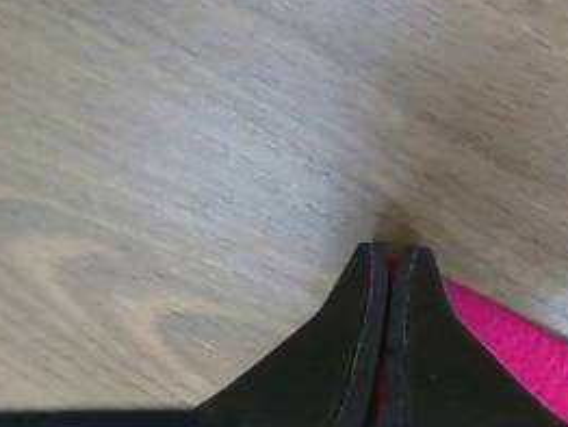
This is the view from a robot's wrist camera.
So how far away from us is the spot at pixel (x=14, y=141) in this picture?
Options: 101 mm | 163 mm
163 mm

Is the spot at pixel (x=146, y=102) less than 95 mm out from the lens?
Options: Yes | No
No

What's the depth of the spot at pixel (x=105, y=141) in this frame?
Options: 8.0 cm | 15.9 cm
15.9 cm

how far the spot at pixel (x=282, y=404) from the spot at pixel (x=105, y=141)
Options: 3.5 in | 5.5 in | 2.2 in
3.5 in

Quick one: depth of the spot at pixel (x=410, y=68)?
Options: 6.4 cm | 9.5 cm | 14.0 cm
14.0 cm

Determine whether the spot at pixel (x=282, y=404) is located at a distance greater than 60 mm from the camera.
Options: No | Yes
Yes

